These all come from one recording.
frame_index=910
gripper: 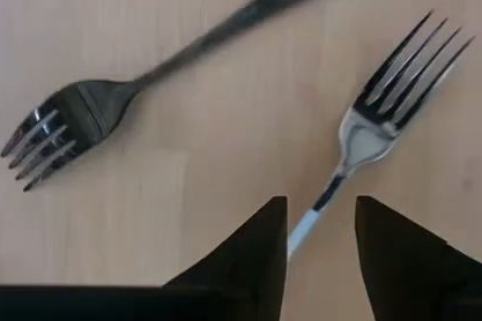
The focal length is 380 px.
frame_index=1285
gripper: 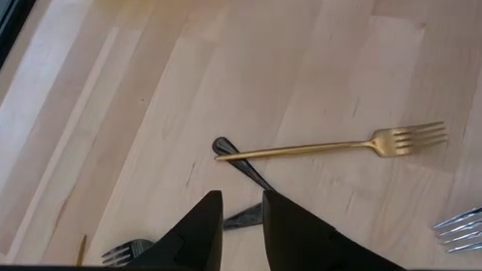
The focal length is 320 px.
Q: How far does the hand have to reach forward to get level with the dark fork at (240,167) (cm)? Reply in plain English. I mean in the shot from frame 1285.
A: Depth-wise, along the approach, the dark fork at (240,167) lies in front of the fingers by 17.3 cm.
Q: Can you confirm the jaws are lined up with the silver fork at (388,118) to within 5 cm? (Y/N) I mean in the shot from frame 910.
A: Y
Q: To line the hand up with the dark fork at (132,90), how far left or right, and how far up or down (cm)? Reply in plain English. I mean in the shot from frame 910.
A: The alignment correction needed for the dark fork at (132,90) in the end effector's frame is 6.9 cm to the left and 2.7 cm up.
